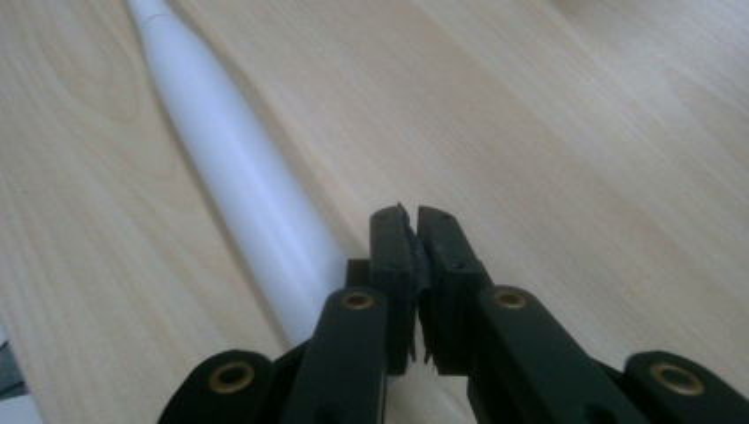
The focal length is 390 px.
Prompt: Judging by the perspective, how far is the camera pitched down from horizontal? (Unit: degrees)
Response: Roughly 69°.

